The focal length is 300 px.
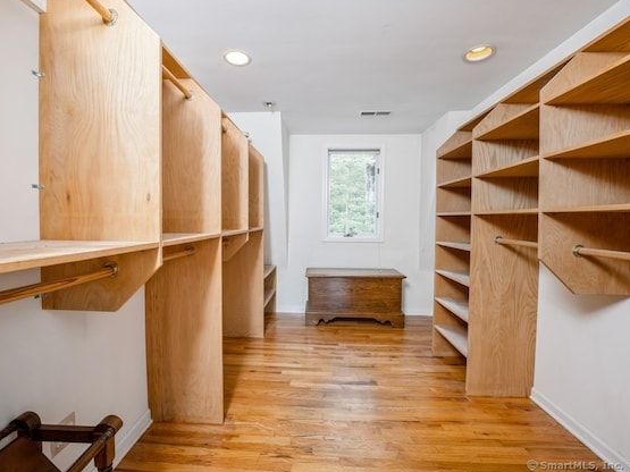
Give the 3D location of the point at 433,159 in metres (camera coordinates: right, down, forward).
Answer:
(1.22, -0.80, 3.25)

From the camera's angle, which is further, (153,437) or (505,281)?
(505,281)

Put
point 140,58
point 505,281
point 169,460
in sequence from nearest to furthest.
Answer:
point 140,58
point 169,460
point 505,281

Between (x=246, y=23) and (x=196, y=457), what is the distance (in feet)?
7.11

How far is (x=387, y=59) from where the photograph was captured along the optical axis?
192 cm

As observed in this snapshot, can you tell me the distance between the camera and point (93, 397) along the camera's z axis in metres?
1.22

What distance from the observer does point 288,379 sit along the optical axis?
215cm

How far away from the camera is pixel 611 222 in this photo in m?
1.46

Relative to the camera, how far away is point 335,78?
2.16 meters

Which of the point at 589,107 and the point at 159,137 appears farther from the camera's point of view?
the point at 589,107

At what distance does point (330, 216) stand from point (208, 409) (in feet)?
8.42

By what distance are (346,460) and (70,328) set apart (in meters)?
1.33

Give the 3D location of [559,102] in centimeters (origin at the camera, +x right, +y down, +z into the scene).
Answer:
(108, -59, 141)

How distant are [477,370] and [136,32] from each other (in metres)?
2.45

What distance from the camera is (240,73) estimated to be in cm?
208

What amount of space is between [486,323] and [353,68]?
1869 millimetres

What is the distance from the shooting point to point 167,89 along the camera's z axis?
1437 mm

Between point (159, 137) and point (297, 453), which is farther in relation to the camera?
point (297, 453)

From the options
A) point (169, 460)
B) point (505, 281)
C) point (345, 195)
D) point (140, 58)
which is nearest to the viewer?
point (140, 58)

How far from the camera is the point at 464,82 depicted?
88.6 inches

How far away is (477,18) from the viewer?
1556 millimetres

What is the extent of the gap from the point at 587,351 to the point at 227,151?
238 cm

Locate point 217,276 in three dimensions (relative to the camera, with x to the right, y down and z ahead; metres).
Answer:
(-0.53, 0.21, 1.60)
